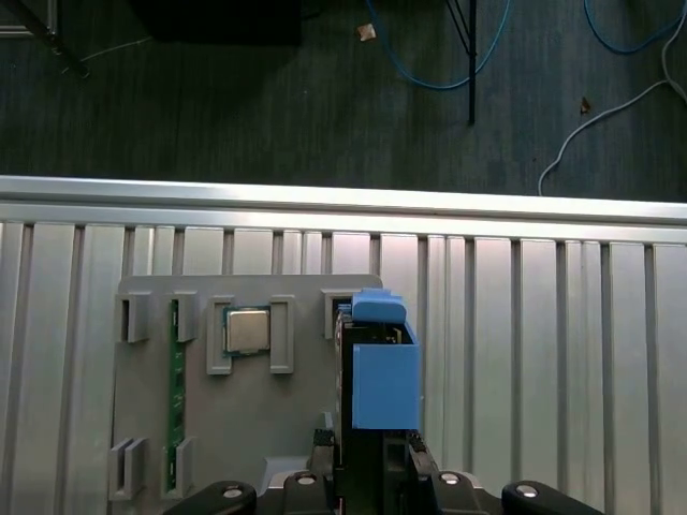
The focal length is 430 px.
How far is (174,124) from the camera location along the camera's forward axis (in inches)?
46.09

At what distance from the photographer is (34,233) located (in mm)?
332

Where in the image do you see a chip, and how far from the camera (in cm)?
(248, 332), 32.1 cm

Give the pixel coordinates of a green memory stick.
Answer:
(176, 399)

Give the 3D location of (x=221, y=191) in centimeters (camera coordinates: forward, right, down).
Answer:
(34.6, -10.0, -5.8)

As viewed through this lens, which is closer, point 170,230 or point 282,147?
point 170,230

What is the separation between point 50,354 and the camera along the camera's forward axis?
0.326m

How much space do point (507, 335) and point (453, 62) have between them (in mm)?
1111

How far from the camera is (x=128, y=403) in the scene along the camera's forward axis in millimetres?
322

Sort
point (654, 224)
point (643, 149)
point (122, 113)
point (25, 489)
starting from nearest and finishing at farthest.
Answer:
point (25, 489), point (654, 224), point (122, 113), point (643, 149)

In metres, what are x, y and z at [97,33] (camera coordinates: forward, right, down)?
(1.179, -0.693, -0.643)

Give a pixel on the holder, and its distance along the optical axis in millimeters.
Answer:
[302,430], 328 millimeters

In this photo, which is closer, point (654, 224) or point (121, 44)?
point (654, 224)

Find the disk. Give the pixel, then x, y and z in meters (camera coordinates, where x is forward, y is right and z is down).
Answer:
(383, 387), at (0.126, 0.012, 0.037)

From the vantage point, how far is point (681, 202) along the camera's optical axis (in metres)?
1.246

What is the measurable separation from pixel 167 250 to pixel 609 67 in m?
1.447

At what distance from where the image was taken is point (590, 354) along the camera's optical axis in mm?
354

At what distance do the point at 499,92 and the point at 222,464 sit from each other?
49.33 inches

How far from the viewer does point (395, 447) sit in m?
0.129

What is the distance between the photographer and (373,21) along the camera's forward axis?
1.230 meters

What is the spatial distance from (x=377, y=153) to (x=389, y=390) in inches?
44.44
